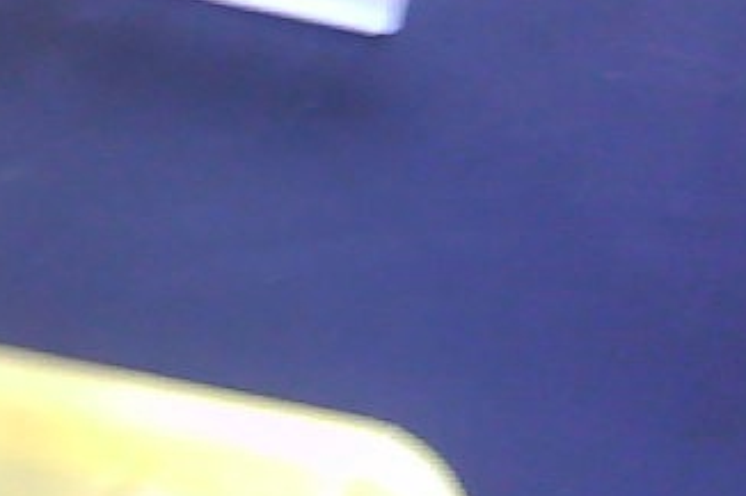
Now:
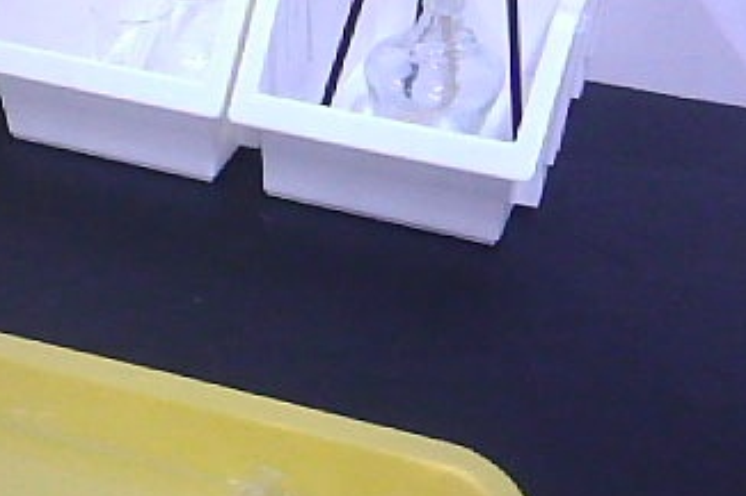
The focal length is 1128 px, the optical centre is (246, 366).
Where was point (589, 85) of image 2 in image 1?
out of view
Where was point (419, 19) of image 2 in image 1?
out of view
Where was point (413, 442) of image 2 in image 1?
[322, 437]
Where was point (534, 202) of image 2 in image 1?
out of view
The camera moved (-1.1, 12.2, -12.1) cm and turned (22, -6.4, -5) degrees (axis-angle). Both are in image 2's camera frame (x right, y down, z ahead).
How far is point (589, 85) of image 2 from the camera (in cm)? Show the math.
In image 1: out of view, so can't triangulate
Depth by eye ≈ 73.5 cm
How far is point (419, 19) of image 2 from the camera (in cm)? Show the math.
In image 1: out of view, so can't triangulate
Depth by eye ≈ 60.9 cm
